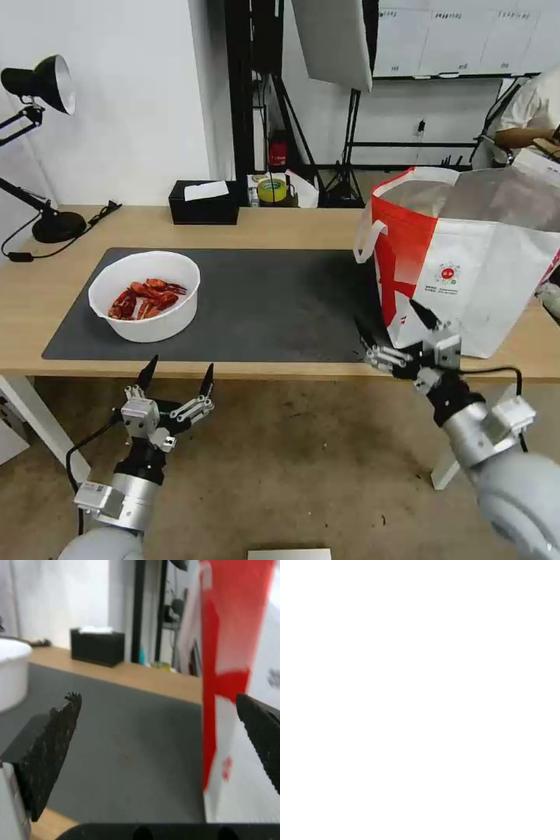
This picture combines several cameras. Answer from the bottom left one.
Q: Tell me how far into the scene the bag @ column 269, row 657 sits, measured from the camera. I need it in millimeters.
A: Approximately 182 millimeters.
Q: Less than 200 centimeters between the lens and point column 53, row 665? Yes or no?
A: Yes.
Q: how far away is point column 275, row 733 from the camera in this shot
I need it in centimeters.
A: Approximately 9.1 centimeters.
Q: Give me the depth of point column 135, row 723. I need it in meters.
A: Approximately 0.449 meters.
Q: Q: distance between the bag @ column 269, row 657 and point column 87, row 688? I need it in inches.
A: Approximately 19.4 inches.
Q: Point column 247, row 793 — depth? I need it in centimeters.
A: Approximately 19.8 centimeters.
